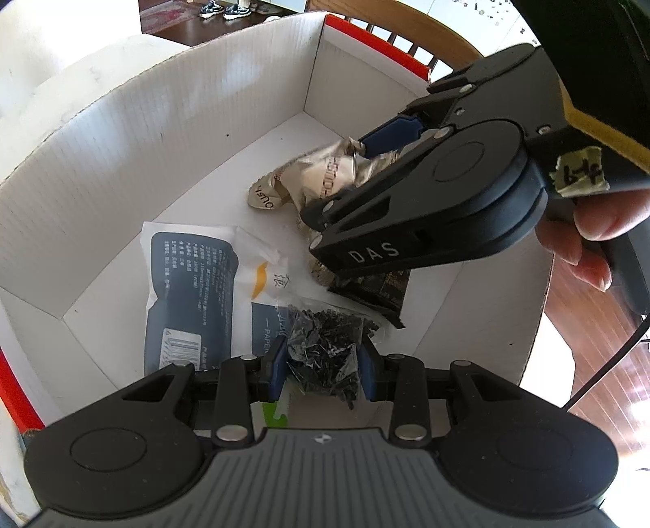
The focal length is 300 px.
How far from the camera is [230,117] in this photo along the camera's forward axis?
0.599ft

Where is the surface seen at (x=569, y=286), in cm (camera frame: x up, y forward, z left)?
(-8.0, 133.2, -142.2)

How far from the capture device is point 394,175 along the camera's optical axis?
0.10 meters

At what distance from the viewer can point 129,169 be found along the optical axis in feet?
0.45

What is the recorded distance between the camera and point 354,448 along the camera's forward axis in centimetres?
5.5

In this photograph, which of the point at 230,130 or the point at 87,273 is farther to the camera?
the point at 230,130

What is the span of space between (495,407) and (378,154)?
0.14m

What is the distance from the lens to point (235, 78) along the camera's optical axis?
6.19 inches

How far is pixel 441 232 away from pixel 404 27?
0.64 m

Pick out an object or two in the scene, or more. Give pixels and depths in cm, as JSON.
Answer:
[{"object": "dark wrapped packet", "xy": [378, 288], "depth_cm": 19.2}]

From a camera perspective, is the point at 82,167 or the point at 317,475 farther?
the point at 82,167

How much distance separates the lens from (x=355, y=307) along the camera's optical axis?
7.91 inches

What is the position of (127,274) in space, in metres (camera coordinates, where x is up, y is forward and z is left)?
(-0.002, 0.181, 0.135)

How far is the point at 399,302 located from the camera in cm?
19.2

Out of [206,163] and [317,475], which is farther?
[206,163]

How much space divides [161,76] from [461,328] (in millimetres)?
219

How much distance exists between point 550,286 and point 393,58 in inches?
63.99

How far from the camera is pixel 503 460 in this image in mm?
45
